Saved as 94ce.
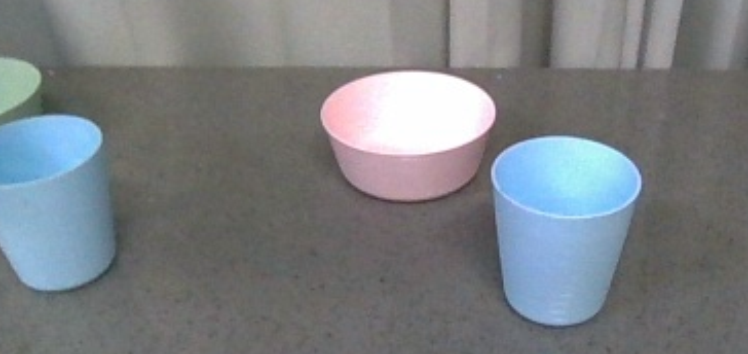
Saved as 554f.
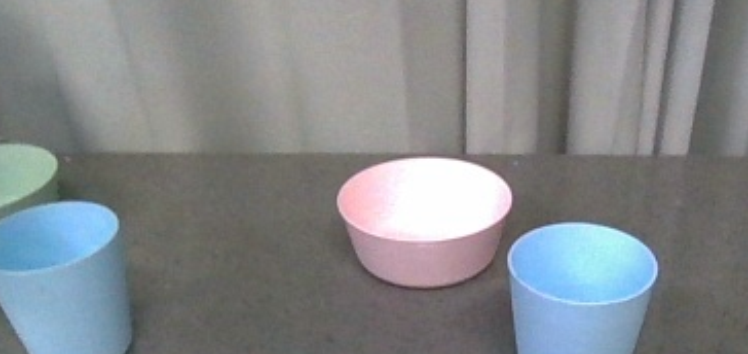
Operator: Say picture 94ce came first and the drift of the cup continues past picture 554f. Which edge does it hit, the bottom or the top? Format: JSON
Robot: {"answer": "the bottom"}
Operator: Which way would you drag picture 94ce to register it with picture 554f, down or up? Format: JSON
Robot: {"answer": "down"}
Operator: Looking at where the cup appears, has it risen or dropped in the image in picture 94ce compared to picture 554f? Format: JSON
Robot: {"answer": "risen"}
